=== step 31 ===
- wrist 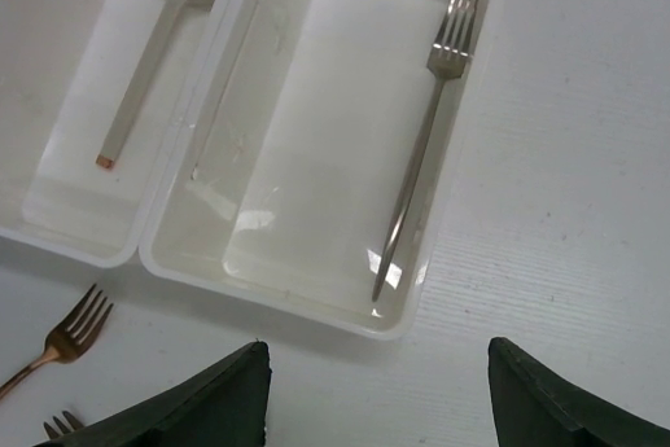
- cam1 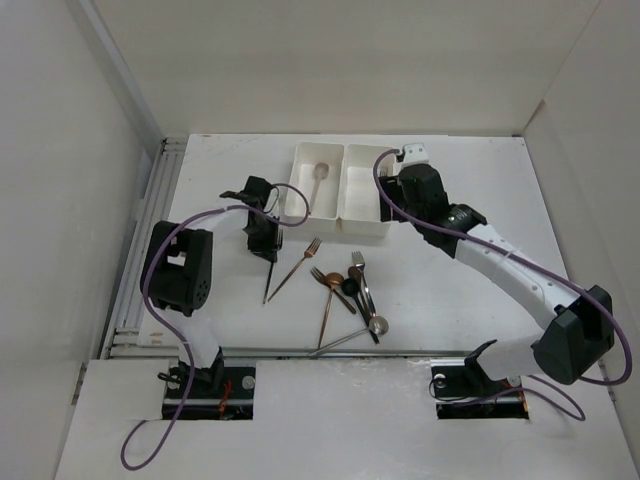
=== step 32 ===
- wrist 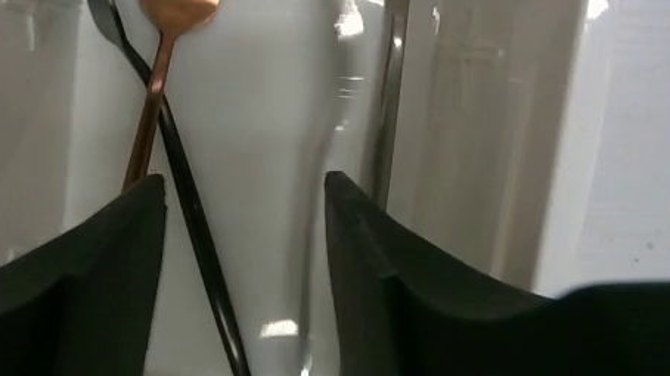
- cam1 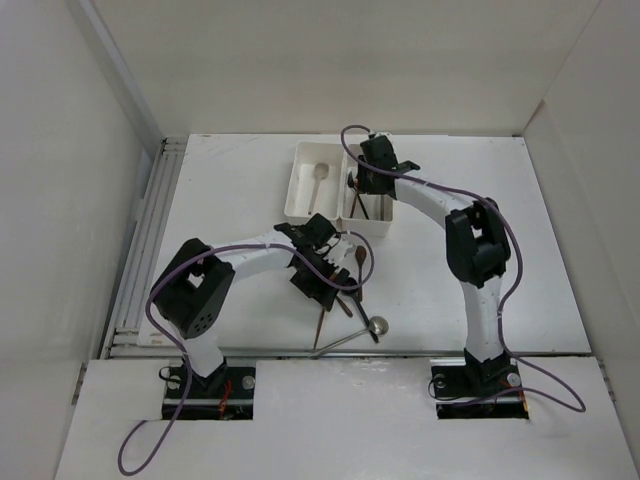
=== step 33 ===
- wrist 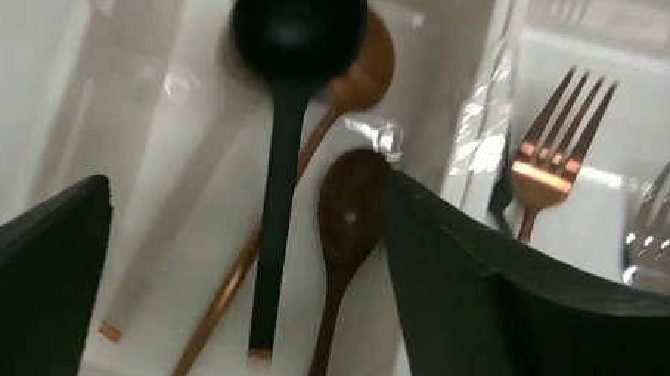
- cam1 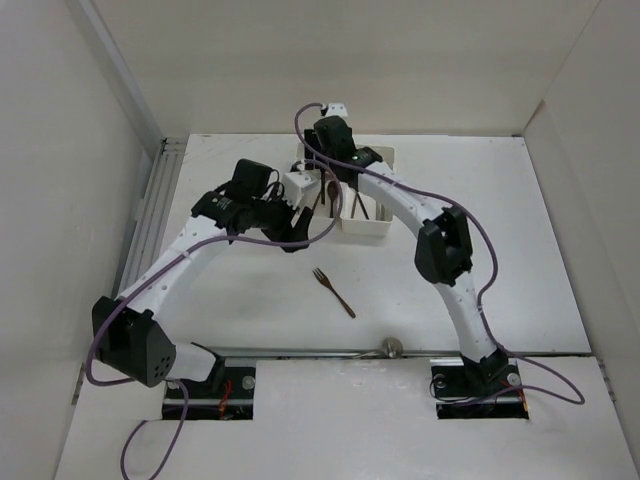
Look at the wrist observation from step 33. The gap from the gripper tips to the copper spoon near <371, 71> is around 13 centimeters.
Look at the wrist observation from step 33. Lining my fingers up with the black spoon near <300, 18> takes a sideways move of 2 centimeters to the right.
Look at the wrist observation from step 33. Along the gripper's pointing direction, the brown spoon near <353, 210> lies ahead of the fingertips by 5 centimeters.
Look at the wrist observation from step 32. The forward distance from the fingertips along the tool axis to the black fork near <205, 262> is 1 centimeter.
